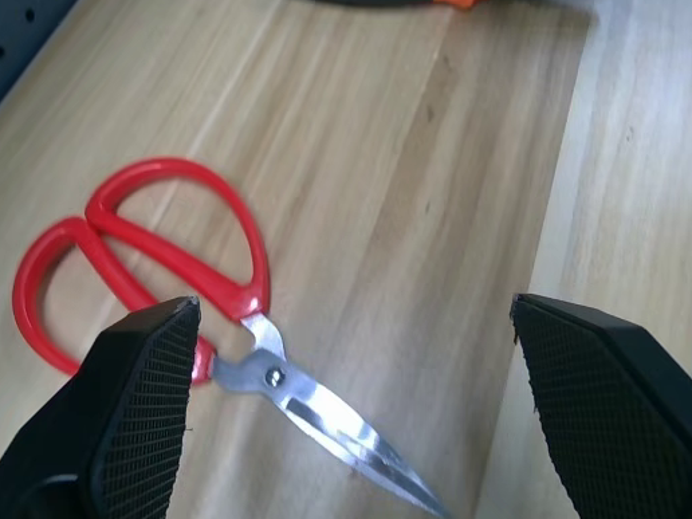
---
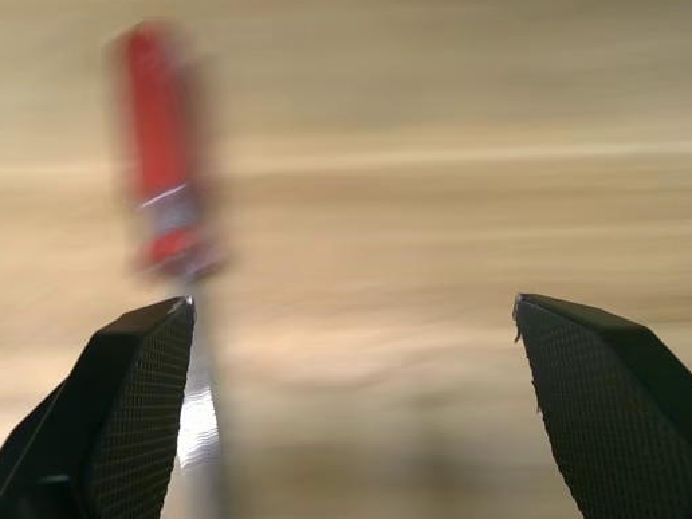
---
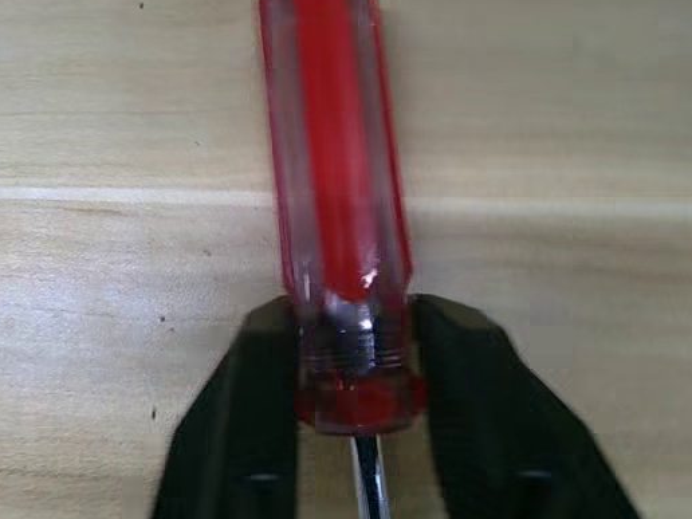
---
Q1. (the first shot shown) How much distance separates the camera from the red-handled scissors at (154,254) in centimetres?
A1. 19.3 cm.

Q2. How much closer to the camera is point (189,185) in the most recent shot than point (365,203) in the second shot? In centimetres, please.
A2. 6.7 cm.

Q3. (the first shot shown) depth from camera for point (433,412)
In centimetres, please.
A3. 17.5 cm.

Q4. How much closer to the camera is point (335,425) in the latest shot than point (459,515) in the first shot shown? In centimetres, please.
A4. 7.4 cm.

